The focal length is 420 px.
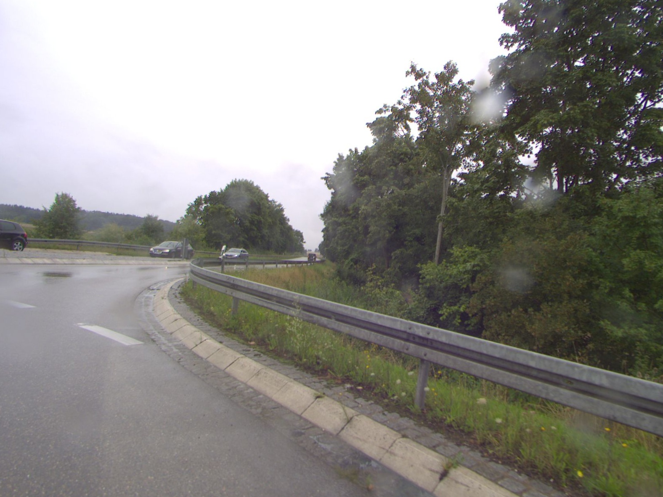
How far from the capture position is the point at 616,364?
7.00 m

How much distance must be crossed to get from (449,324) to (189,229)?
2036 inches

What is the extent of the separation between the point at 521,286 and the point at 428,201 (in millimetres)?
16092

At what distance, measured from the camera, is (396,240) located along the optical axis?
36883 millimetres

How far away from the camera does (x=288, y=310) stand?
18.1 ft

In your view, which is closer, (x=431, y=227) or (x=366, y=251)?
(x=431, y=227)

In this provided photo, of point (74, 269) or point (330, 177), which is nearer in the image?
point (74, 269)

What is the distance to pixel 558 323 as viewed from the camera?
6.84 metres

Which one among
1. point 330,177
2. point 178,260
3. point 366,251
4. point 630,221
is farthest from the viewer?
point 330,177

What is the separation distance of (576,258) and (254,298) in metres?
5.53

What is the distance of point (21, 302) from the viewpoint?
25.9 feet

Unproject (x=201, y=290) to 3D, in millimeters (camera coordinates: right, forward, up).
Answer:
(-3017, 9927, -949)

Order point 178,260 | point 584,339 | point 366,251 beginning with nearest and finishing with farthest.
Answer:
point 584,339
point 178,260
point 366,251

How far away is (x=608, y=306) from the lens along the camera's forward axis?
705 centimetres

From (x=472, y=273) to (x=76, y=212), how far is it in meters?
37.5

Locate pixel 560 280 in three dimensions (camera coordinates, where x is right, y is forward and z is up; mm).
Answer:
(4005, 6982, -531)

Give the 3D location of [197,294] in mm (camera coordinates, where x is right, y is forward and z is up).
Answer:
(-2989, 9549, -1017)

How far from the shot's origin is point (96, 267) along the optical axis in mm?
17389

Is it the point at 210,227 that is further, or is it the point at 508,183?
the point at 210,227

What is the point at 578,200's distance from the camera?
10.7 m

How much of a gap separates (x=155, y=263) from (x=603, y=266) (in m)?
22.2

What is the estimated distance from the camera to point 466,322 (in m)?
10.1

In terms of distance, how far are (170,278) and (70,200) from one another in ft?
88.0
